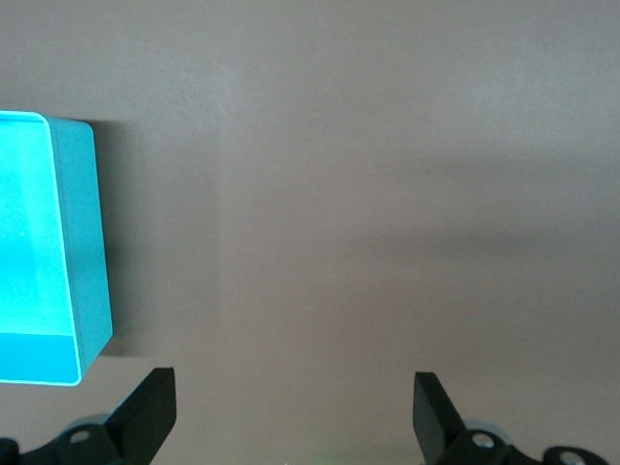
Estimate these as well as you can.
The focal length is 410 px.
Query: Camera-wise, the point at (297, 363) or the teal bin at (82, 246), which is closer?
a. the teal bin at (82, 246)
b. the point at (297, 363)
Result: a
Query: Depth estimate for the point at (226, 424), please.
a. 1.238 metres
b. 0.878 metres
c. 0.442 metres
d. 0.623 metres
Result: d
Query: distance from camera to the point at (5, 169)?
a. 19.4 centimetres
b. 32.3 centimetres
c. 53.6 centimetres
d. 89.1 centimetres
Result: c
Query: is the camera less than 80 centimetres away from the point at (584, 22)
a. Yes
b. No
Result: a
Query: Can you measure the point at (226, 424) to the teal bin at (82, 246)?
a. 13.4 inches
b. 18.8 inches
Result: a
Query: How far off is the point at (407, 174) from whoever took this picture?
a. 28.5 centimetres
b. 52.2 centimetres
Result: b
